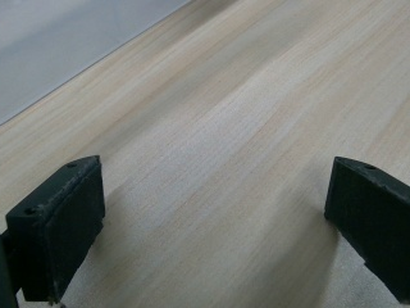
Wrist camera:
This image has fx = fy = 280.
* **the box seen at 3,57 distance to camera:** 13.9 centimetres
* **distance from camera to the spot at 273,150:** 12.1 centimetres
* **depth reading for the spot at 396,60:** 14.9 centimetres
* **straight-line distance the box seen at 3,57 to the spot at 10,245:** 12.3 centimetres
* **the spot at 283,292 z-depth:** 9.6 centimetres
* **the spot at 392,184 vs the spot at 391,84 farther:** The spot at 391,84
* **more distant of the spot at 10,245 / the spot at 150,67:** The spot at 150,67
